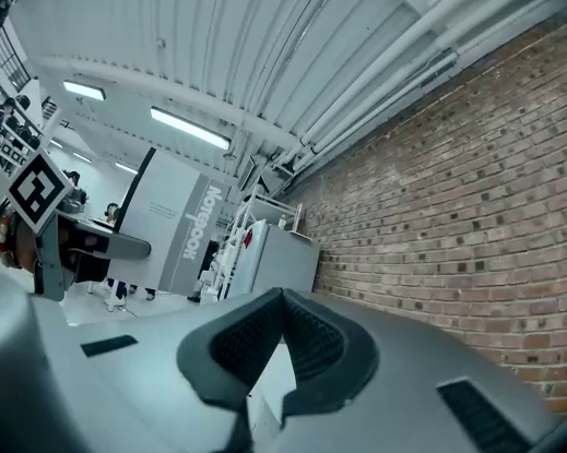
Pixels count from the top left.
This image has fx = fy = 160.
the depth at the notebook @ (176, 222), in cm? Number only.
21.7
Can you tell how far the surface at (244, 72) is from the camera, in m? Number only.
1.258
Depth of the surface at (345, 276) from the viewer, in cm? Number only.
111.0
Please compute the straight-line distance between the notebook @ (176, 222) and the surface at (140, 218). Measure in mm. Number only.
51
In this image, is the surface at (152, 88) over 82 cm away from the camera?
Yes.
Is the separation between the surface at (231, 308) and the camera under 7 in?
Yes.
